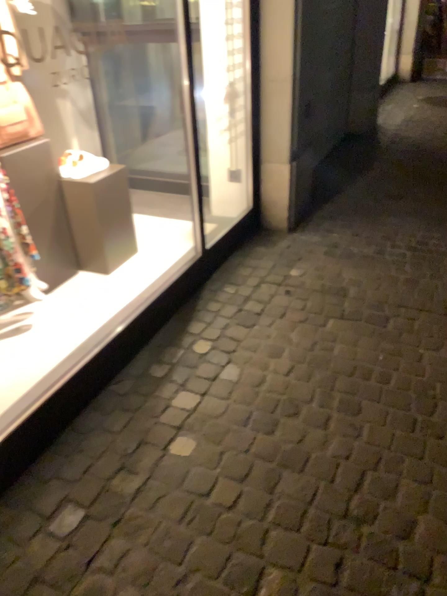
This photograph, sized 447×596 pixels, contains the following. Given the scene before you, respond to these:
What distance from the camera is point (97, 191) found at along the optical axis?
246 cm

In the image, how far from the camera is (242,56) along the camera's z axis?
2.71 meters

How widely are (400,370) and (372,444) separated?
0.43 m

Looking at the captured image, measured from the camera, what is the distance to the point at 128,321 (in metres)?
2.07

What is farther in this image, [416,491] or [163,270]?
[163,270]

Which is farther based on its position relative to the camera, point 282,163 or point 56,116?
point 56,116

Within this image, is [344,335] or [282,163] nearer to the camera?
[344,335]

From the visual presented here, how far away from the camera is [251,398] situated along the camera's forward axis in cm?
188

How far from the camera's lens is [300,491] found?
1.53m

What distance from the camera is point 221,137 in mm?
2994

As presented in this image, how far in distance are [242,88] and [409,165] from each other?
2014 millimetres

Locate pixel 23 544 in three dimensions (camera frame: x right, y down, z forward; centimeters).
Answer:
(-56, 71, 139)

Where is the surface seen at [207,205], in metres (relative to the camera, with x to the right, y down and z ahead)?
(-0.09, -0.50, 2.85)

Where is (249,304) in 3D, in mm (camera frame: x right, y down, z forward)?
(129, 65, 2424)

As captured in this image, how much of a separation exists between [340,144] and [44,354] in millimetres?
3815

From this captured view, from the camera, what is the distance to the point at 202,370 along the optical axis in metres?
2.02

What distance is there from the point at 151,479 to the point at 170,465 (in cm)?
8

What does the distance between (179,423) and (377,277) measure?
1.42 meters

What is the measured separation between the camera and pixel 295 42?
2.76 m

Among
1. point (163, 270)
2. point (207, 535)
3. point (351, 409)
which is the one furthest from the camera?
point (163, 270)

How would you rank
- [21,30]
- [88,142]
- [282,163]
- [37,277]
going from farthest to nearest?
[88,142] → [21,30] → [282,163] → [37,277]

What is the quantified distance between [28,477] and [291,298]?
1.43 meters

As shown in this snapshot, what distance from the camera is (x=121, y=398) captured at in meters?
1.88
